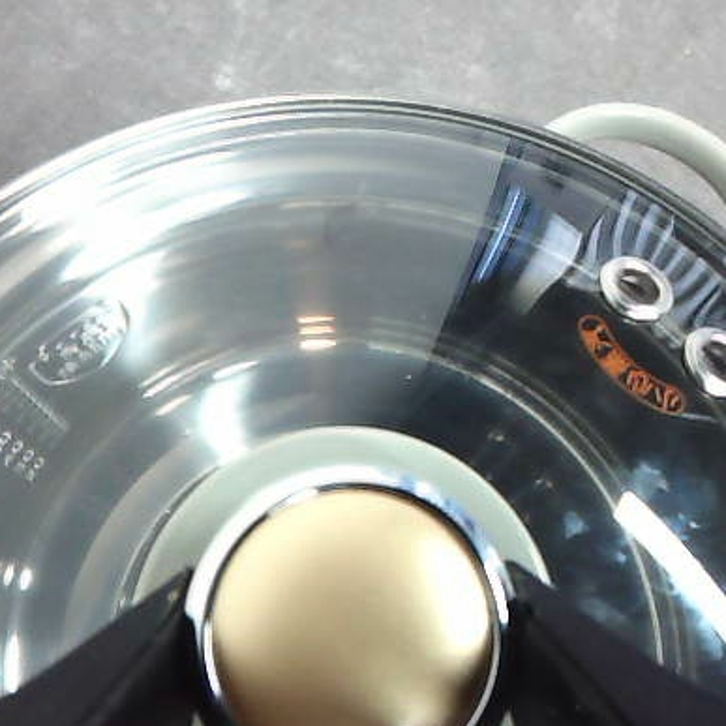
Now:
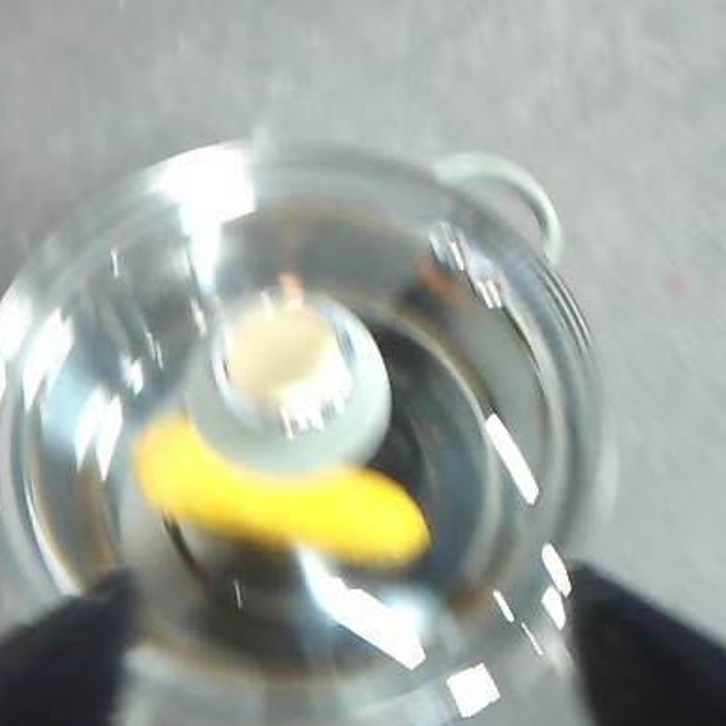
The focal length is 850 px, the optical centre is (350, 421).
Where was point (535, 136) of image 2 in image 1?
[623, 57]
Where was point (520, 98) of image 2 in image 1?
[596, 2]
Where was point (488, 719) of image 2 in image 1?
out of view
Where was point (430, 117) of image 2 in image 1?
[468, 38]
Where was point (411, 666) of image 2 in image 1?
out of view
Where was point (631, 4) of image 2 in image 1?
out of view
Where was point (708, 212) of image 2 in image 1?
out of view
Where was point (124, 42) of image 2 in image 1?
out of view
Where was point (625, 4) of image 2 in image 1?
out of view
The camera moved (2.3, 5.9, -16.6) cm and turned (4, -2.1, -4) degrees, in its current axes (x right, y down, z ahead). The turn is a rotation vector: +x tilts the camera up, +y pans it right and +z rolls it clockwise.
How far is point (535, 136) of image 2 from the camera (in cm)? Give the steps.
Same point in image 1: (623, 57)
Lens distortion: small
Without the rotation = (623, 57) rotated by (-4, 2.1, 4) degrees = (673, 142)
Parallax in x = 673 − 535 = 138 px
Pixels from centre = 673 − 350 = 323 px
Depth = (focal length × move right − pixels from centre × move ahead) ÷ parallax = (850 × 2.3 − 323 × (-16.6)) ÷ 138 = (1955 − (-5361.8)) ÷ 138 = 7316.8 ÷ 138 = 53.0 cm
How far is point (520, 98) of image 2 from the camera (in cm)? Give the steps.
Same point in image 1: (596, 2)
Lens distortion: small
Without the rotation = (596, 2) rotated by (-4, 2.1, 4) degrees = (648, 88)
Parallax in x = 648 − 520 = 128 px
Pixels from centre = 648 − 350 = 298 px
Depth = (focal length × move right − pixels from centre × move ahead) ÷ parallax = (850 × 2.3 − 298 × (-16.6)) ÷ 128 = (1955 − (-4946.8)) ÷ 128 = 6901.8 ÷ 128 = 53.9 cm
